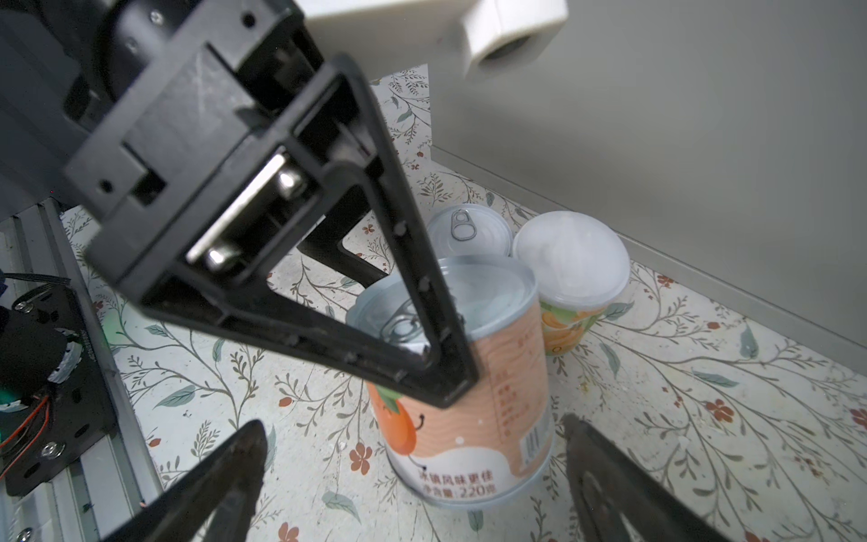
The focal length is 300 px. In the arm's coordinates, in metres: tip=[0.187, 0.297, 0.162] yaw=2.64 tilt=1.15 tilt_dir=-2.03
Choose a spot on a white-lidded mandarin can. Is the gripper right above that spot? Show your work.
White-lidded mandarin can: at (468, 452)
Going straight down, the gripper lands at: (415, 440)
Gap right in the picture ≈ 0.017 m
Gap up in the picture ≈ -0.003 m
Picture right, in the arm's axes = (cos(yaw), sin(yaw)) = (cos(2.64), sin(2.64)) = (-0.877, 0.481)
Picture up, in the arm's axes = (-sin(yaw), cos(yaw)) = (-0.481, -0.877)
Move = gap right × picture right + gap up × picture up = 0.017 × (-0.877, 0.481) + (-0.003) × (-0.481, -0.877) = (-0.013, 0.011) m
Target = tip + move = (0.187, 0.297) + (-0.013, 0.011) = (0.174, 0.308) m
Distance to move = √((-0.013)² + 0.011²) = 0.017 m
Lined up (within 0.02 m)? 0.017 < 0.02, so yes
